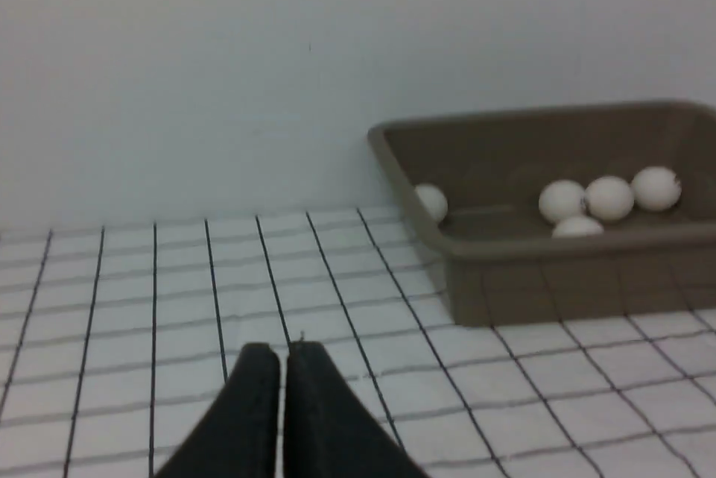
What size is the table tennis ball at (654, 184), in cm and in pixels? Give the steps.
Physical size ≈ 4.0 cm
Opposite edges: (650, 167), (662, 210)
Size in pixels = √((662 - 650)² + (210 - 167)²) = 45 px
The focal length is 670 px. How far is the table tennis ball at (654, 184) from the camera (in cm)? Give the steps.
Depth = focal length · physical size / size in pixels = 670 · 4.0 / 45 = 59.6 cm
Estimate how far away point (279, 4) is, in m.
0.538
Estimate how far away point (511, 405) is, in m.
0.422
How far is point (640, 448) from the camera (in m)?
0.387
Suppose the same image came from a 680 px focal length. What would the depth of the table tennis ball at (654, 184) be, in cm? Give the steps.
Depth = focal length · physical size / size in pixels = 680 · 4.0 / 45 = 60.4 cm
